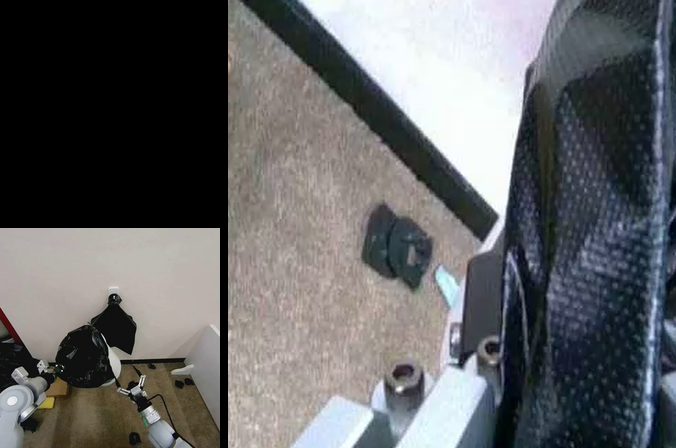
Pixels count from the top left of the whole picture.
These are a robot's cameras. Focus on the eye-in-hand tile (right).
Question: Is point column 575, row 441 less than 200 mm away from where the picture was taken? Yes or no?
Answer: yes

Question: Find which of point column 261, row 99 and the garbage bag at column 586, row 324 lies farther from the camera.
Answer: point column 261, row 99

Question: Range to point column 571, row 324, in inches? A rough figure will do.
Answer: 3 in

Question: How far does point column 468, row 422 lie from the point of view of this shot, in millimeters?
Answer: 77 mm

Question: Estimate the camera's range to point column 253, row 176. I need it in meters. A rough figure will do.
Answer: 0.45 m

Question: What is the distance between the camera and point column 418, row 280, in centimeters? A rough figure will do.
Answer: 55 cm

